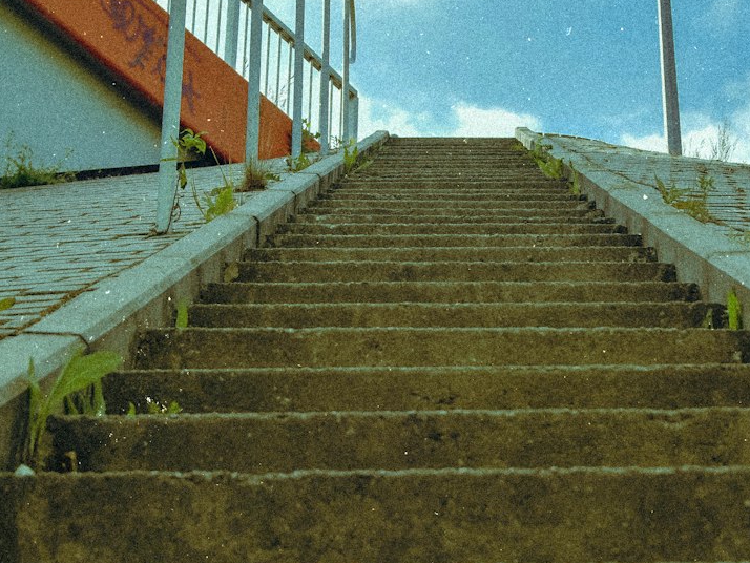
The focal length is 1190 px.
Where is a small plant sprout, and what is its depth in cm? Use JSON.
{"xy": [68, 394], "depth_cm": 205.1}
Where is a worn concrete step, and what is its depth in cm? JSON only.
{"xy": [445, 440], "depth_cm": 196.8}
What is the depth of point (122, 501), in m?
1.73
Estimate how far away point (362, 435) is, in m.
1.97
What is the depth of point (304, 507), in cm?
172.8
